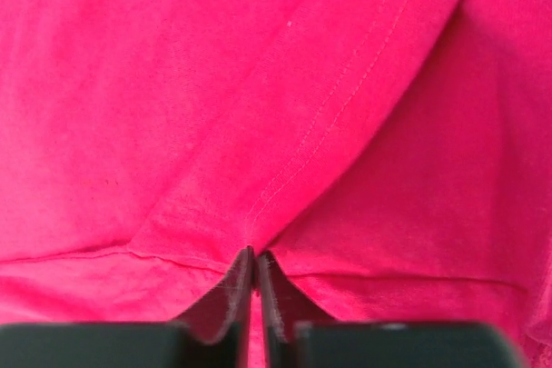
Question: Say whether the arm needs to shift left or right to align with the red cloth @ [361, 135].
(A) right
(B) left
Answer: A

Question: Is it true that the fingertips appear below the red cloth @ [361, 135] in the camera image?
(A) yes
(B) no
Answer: A

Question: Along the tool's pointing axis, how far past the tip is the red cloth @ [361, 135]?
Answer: 25mm

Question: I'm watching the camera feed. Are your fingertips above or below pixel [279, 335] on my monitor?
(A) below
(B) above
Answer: B

